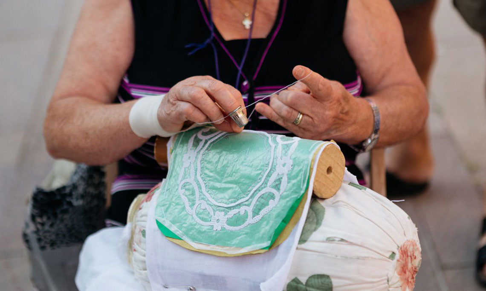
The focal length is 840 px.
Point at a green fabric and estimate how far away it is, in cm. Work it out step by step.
Position in the image: (233, 186)
Opposite edges: (156, 208), (309, 165)
Apparent span = √((309 − 156)² + (208 − 165)²) = 159 px
Real span ≈ 22.0 cm
Distance from the camera = focal length × real span ÷ apparent span = 840 × 22.0 ÷ 159 = 116.2 cm
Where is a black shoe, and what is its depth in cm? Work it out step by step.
Position in the image: (403, 186)
Opposite edges: (386, 184), (426, 188)
Apparent span = √((426 − 386)² + (188 − 184)²) = 40 px
Real span ≈ 10.7 cm
Distance from the camera = focal length × real span ÷ apparent span = 840 × 10.7 ÷ 40 = 224.7 cm
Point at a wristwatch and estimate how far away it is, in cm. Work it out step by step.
Position in the image: (374, 134)
Opposite edges: (364, 151), (375, 104)
Apparent span = √((375 − 364)² + (151 − 104)²) = 48 px
Real span ≈ 8.1 cm
Distance from the camera = focal length × real span ÷ apparent span = 840 × 8.1 ÷ 48 = 141.8 cm
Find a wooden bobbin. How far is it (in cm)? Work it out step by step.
Position in the image: (323, 170)
Opposite edges: (154, 149), (343, 174)
Apparent span = √((343 − 154)² + (174 − 149)²) = 191 px
Real span ≈ 25.7 cm
Distance from the camera = focal length × real span ÷ apparent span = 840 × 25.7 ÷ 191 = 113.0 cm
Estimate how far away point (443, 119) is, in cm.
255.5
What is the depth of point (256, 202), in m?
1.129
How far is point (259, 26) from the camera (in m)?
1.415
